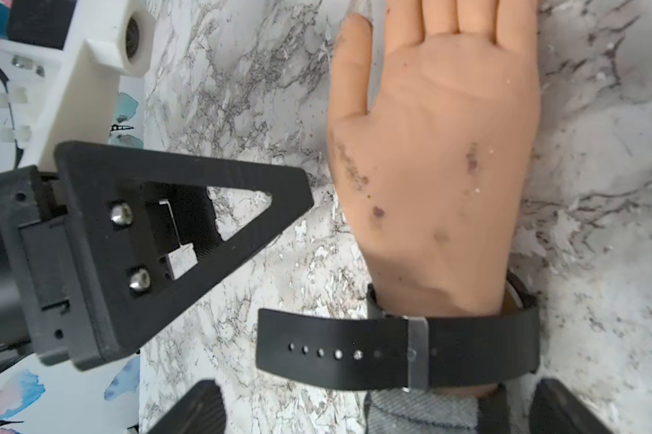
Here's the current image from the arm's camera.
[INFO] sideways move to the watch at [380, 352] (mm; positive means right): 4
[INFO] approach-axis distance from the gripper tips to the watch at [380, 352] (mm): 22
